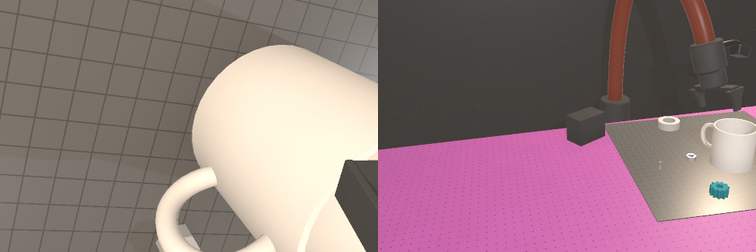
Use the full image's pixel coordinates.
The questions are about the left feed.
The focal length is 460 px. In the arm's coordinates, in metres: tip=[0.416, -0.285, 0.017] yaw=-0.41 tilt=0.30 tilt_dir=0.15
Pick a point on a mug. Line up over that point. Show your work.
Mug: at (286, 165)
Going straight down, the gripper lands at: (93, 72)
Offset right in the image: about 0.056 m
Offset up in the image: about -0.017 m
Image right, in the arm's axes = (cos(yaw), sin(yaw)) = (cos(-0.41), sin(-0.41)) = (0.917, -0.399)
Image up, in the arm's axes = (-sin(yaw), cos(yaw)) = (0.399, 0.917)
Move = offset right * image right + offset up * image up = 0.056 * (0.917, -0.399) + (-0.017) * (0.399, 0.917) = (0.045, -0.038) m
New position = tip + move = (0.416, -0.285) + (0.045, -0.038) = (0.461, -0.323) m
Length of the move = sqrt(0.045^2 + (-0.038)^2) = 0.059 m
Lined up before moving (within 0.02 m)? 0.059 >= 0.02, so no
